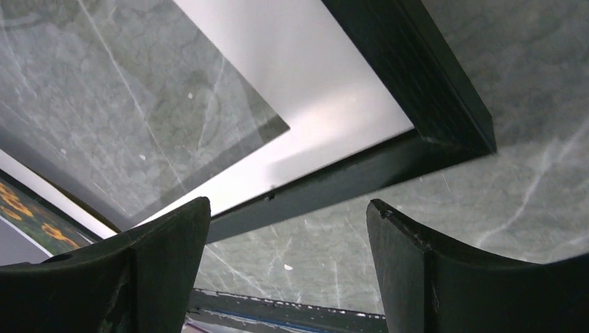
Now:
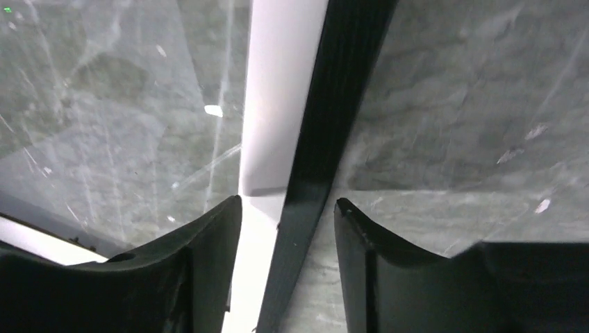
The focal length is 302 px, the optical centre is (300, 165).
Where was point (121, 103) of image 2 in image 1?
[41, 48]
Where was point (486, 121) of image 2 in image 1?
out of view
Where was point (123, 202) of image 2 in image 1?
[111, 158]
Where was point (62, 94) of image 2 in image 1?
[17, 65]
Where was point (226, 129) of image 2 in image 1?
[98, 23]
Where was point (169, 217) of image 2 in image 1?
[140, 156]
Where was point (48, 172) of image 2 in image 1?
[64, 153]
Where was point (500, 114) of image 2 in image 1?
out of view
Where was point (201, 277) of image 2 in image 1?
on the gripper
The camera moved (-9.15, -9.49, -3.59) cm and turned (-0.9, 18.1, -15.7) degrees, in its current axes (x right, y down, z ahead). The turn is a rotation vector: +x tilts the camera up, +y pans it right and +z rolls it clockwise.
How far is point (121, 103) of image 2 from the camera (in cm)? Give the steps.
Same point in image 1: (41, 48)
Lens distortion: small
With the camera's turn undone = (41, 48) rotated by (0.9, -18.1, 15.7) degrees = (-127, -120)
Disparity in x = -127 − 121 = -248 px
Pixels from centre = -127 − 300 = -427 px
Depth = (focal length × move right − pixels from centre × move ahead) / disparity = (302 × (-9.15) − (-427) × (-3.59)) / (-248) = (-2763.3 − 1532.93) / (-248) = -4296.23 / (-248) = 17.3 cm
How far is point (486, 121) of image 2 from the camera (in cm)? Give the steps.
Same point in image 1: out of view, so can't triangulate
Depth by eye ≈ 11.8 cm
